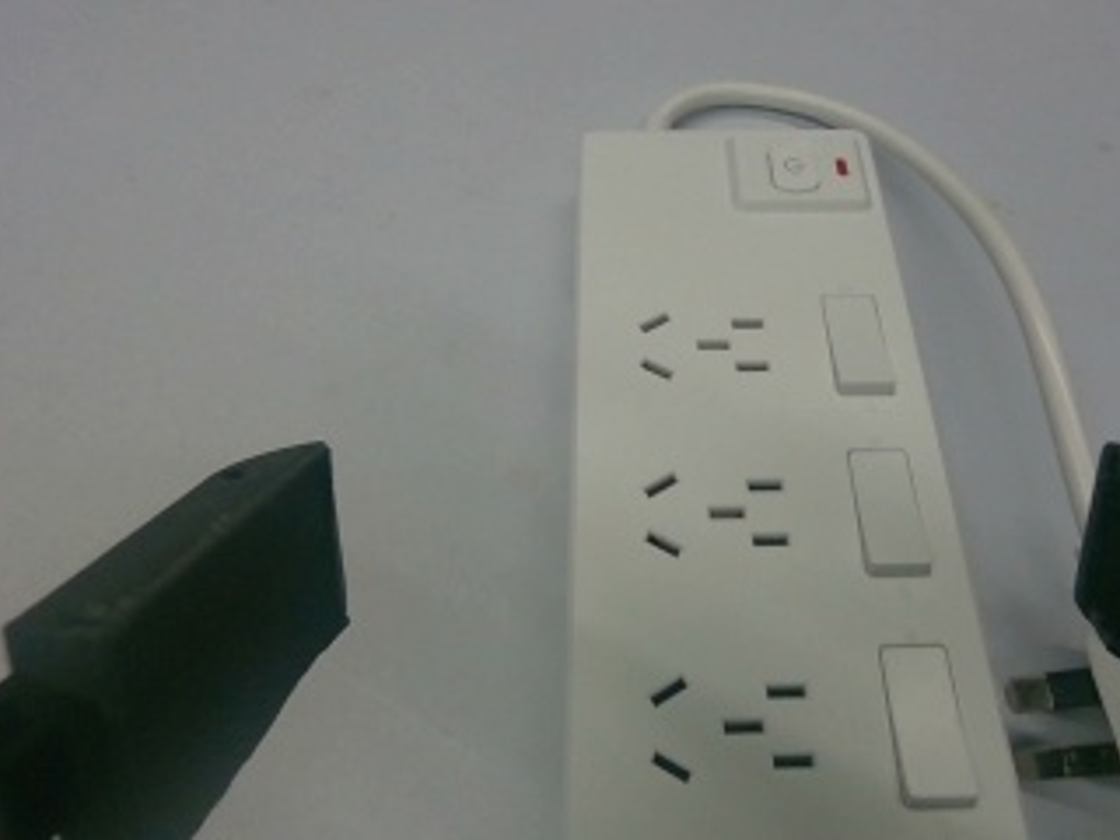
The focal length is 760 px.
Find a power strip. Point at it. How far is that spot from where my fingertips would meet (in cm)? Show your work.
Where the fingertips would meet: at (695, 463), depth ~ 11.2 cm
Power strip: at (782, 694), depth ~ 15.0 cm
Ahead = object depth - fingertip depth = 15.0 - 11.2 = 3.8 cm
Right of the fingertips ~ 2.0 cm
Down from the fingertips ~ 4.8 cm
Distance = sqrt(ahead**2 + right**2 + down**2) = sqrt(3.8**2 + 2.0**2 + 4.8**2) = 6.4 cm
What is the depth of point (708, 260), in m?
0.201
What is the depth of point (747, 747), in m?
0.146
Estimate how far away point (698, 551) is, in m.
0.164
